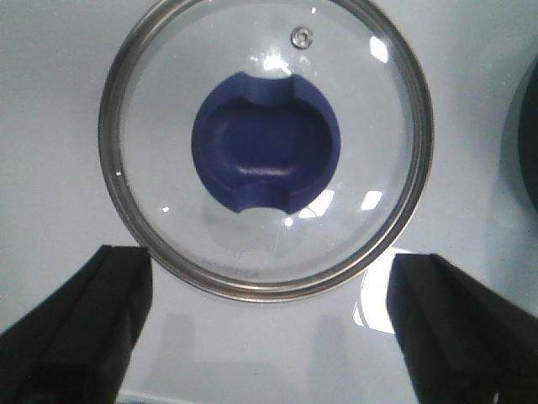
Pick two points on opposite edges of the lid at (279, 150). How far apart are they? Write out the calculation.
Real size ~ 17.2 cm
Edge pixels: (100, 150), (430, 150)
Size in pixels = 430 - 100 = 330 px
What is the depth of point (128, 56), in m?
0.213
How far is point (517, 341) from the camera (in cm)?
7.3
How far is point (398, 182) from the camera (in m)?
0.223
